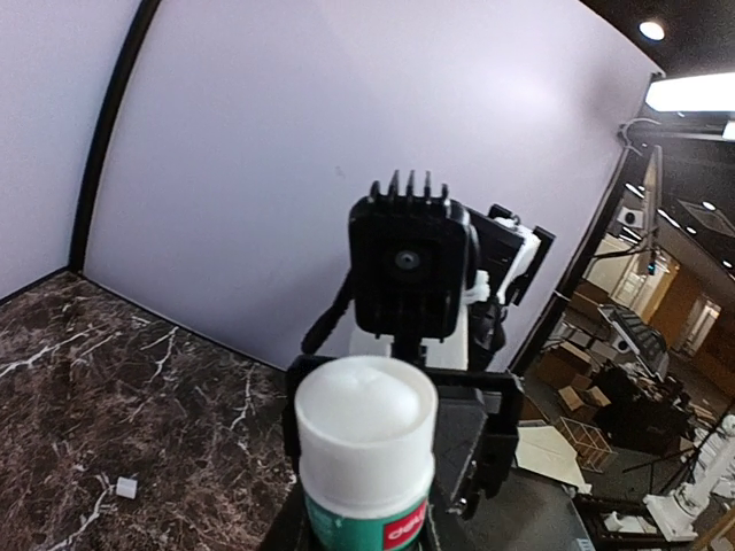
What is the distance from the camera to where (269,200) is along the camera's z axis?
72.0cm

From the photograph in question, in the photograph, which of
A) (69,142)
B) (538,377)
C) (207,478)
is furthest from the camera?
(538,377)

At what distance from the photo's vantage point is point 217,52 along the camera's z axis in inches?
24.95

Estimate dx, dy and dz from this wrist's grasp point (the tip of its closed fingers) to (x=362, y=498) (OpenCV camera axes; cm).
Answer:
(-0.2, -2.0, -3.8)

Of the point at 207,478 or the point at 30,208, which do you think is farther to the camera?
the point at 30,208

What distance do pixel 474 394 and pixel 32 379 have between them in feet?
1.971

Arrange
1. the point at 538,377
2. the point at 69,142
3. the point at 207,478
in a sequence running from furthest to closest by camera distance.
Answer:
the point at 538,377
the point at 69,142
the point at 207,478

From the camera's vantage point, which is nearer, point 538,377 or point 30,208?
point 30,208

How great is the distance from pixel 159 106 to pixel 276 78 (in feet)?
0.817

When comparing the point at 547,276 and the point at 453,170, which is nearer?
the point at 453,170

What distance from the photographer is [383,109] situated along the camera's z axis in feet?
2.173

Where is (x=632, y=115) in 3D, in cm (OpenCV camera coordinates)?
(56.6, -33.4, 63.0)

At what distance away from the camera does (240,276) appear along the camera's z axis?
0.767 meters

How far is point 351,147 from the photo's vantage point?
68.6 cm

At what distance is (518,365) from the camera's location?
80.2 cm

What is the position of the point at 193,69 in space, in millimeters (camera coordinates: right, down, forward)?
(-318, -401, 644)

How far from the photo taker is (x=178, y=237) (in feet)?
2.455

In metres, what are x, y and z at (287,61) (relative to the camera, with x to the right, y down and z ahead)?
(-0.128, -0.393, 0.639)

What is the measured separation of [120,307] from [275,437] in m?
0.407

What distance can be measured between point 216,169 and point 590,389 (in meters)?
3.623

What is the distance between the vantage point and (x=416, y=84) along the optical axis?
25.40 inches

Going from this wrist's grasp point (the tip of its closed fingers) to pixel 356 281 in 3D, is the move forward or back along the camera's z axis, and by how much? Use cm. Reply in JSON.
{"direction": "forward", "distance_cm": 3.7}

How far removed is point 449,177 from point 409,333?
612 millimetres

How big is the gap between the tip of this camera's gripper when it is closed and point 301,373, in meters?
0.080

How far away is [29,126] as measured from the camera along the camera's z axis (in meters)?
0.468

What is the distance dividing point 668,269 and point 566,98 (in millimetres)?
4418

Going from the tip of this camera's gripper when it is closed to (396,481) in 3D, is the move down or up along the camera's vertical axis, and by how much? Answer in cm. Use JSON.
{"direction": "up", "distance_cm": 2.3}
